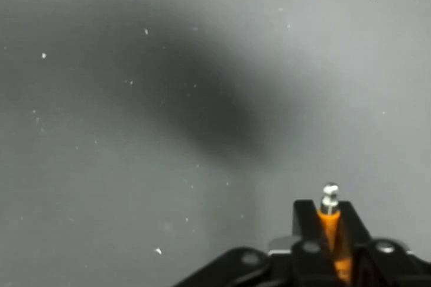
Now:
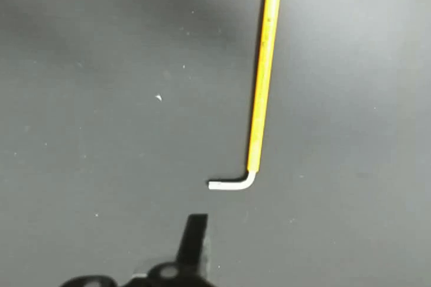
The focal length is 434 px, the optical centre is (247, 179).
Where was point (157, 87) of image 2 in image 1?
[156, 240]
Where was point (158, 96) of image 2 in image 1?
[157, 250]
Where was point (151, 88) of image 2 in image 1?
[148, 238]
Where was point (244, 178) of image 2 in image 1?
out of view
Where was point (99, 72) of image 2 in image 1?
[91, 223]
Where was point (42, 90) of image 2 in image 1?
[28, 242]
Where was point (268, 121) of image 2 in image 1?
hidden
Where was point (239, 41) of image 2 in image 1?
[248, 190]
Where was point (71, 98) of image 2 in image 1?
[60, 250]
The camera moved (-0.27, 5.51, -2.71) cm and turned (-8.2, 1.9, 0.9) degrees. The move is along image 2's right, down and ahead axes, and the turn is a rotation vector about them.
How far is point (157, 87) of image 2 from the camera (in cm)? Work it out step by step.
Match in image 1: (156, 240)
Lens distortion: small
Corrected for the turn = (156, 240) rotated by (8.2, -1.9, -0.9) degrees = (142, 179)
Disparity in y = 179 - 87 = 92 px
Pixels from centre = 179 - 179 = 0 px
Depth = (focal length * move down - pixels from centre * move ahead) / disparity = (434 * 5.51 - 0 * (-2.71)) / 92 = (2391.34 - 0) / 92 = 2391.34 / 92 = 26.0 cm
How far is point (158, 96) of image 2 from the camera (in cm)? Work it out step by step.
Match in image 1: (157, 250)
Lens distortion: small
Corrected for the turn = (157, 250) rotated by (8.2, -1.9, -0.9) degrees = (144, 189)
Disparity in y = 189 - 96 = 93 px
Pixels from centre = 189 - 179 = 10 px
Depth = (focal length * move down - pixels from centre * move ahead) / disparity = (434 * 5.51 - 10 * (-2.71)) / 93 = (2391.34 - (-27.1)) / 93 = 2418.44 / 93 = 26.0 cm
